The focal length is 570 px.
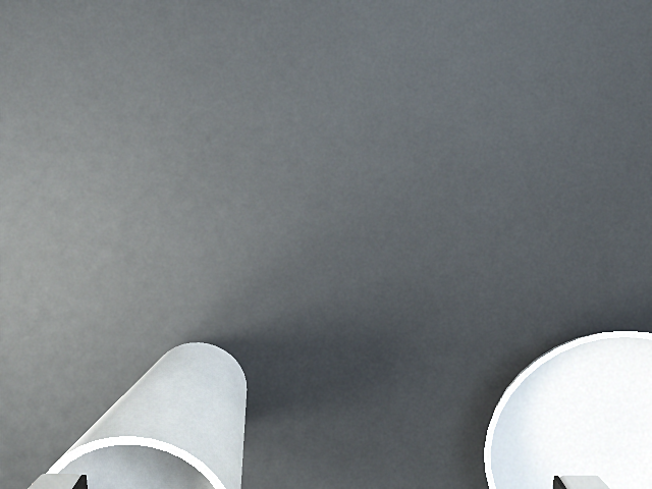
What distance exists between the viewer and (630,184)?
276mm

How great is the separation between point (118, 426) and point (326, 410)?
129mm

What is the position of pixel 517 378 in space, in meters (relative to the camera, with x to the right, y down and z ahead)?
(0.089, 0.062, 0.267)

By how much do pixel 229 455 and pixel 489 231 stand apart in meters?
0.159

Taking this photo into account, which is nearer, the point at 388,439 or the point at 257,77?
the point at 257,77

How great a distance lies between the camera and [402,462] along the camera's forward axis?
1.016 feet

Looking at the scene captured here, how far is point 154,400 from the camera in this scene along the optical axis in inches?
8.62

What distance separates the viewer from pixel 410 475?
31.1 cm

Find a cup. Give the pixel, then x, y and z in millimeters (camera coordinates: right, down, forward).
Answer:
[172, 420], at (-55, 63, 206)

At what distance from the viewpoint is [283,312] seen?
0.951 ft

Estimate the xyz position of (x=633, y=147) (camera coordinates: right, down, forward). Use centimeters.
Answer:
(14.6, -4.6, 27.2)

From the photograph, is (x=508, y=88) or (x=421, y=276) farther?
(x=421, y=276)

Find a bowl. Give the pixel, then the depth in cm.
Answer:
(577,416), 29.9 cm

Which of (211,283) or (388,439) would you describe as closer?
(211,283)

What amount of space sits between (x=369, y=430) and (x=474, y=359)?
67 mm

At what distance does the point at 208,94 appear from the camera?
0.265 metres

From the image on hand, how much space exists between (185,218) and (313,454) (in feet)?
0.470

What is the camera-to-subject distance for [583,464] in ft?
1.003

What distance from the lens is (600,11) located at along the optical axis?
258 mm
